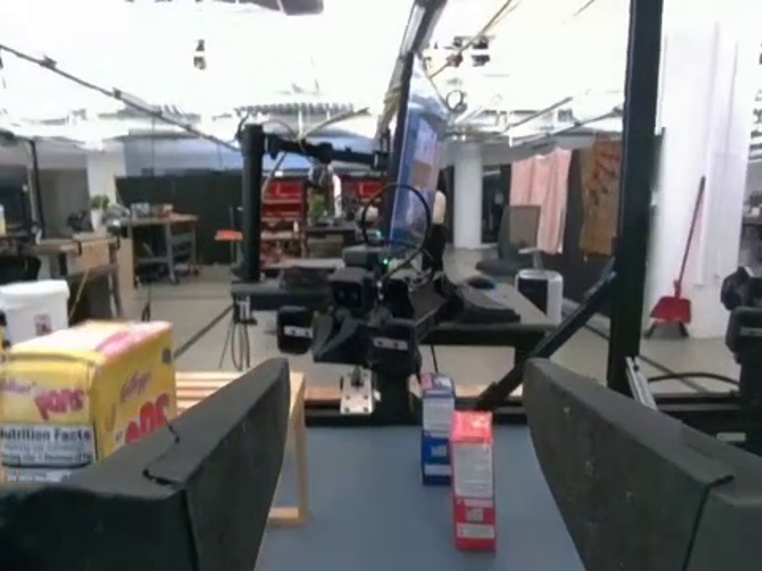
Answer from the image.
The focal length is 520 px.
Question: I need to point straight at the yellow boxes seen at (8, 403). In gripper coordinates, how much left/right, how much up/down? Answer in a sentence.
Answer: The alignment correction needed for the yellow boxes seen at (8, 403) in the tool frame is 13.2 cm to the left and 4.1 cm down.

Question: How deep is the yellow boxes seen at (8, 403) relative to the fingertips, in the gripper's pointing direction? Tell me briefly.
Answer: Estimated 5.4 cm.

